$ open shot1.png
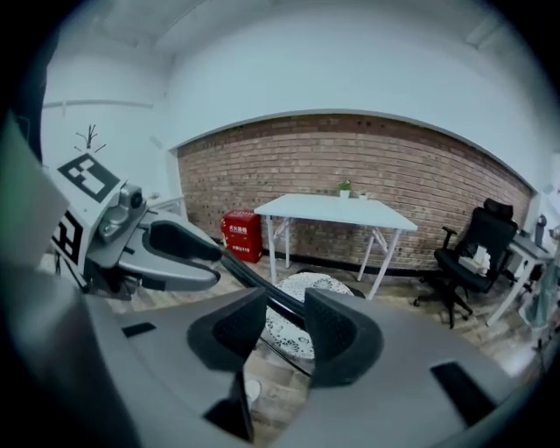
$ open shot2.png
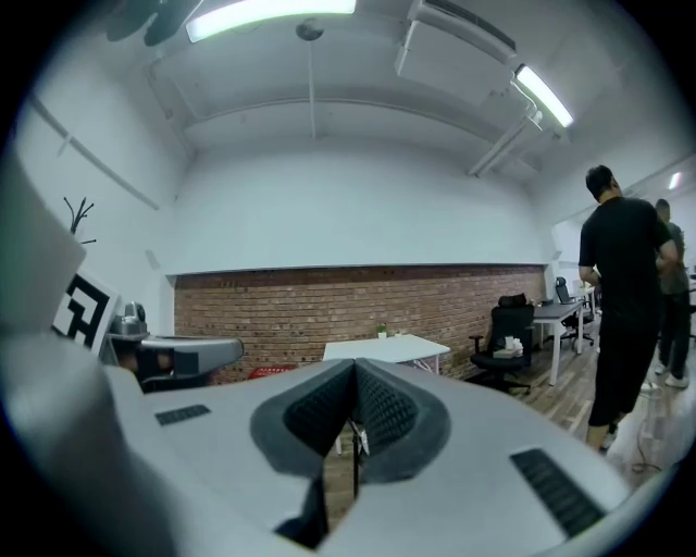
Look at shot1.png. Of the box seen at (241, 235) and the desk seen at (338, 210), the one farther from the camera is the box.
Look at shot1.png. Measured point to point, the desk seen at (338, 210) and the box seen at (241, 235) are 0.98 m apart.
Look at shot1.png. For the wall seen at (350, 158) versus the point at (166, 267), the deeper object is the wall seen at (350, 158).
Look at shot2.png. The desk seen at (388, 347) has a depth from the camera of 1.14 m.
